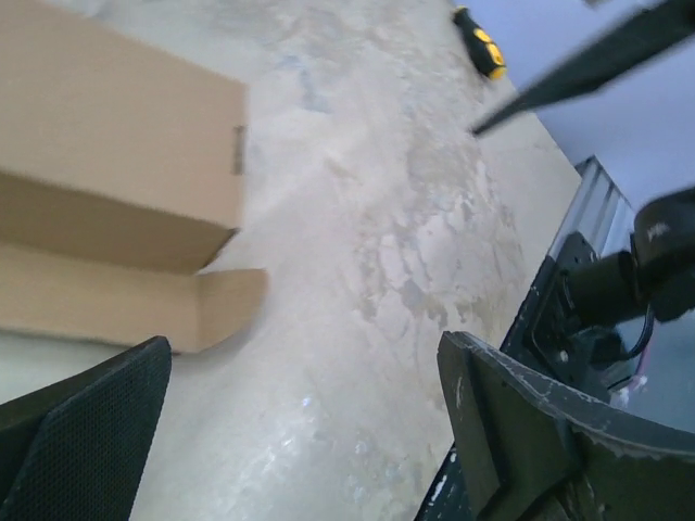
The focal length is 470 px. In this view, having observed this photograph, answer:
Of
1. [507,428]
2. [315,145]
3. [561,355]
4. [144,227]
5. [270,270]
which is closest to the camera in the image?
[507,428]

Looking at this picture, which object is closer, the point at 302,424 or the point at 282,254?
the point at 302,424

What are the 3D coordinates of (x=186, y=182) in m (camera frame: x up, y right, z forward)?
(0.035, -0.073, 0.210)

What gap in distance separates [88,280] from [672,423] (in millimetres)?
556

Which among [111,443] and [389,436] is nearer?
[111,443]

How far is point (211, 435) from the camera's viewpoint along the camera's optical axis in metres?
0.223

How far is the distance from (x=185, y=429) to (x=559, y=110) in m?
0.645

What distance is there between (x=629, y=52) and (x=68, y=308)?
25.4 centimetres

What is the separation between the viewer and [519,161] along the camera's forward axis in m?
0.539

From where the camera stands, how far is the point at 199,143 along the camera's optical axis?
0.222 meters

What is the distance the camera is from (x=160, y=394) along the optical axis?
13.4 cm

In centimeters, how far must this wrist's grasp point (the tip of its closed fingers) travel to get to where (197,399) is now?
10.8

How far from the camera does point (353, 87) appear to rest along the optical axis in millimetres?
405

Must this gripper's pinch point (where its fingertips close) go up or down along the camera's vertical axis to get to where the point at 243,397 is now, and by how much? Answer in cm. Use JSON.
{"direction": "down", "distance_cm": 4.6}

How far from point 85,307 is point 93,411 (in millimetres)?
137

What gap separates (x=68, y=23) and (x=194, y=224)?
0.107m

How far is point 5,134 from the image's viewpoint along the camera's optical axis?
17.2cm

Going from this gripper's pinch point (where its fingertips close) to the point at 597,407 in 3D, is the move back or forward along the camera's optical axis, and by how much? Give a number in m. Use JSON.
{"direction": "back", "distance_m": 0.057}

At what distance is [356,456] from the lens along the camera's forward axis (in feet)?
0.871

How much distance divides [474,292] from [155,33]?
0.303 meters

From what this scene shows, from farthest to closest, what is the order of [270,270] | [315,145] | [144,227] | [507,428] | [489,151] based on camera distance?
[489,151] > [315,145] > [270,270] > [144,227] > [507,428]

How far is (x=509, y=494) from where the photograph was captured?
0.095 m

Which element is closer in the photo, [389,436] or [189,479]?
[189,479]

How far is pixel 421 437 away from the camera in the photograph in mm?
298

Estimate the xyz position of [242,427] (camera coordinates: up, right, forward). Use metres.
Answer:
(-0.084, -0.053, 0.234)

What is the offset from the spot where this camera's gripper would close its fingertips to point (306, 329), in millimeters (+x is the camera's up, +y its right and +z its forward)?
(-16, -13, 131)

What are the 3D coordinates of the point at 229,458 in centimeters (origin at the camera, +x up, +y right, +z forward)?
(-9.6, -5.7, 22.4)
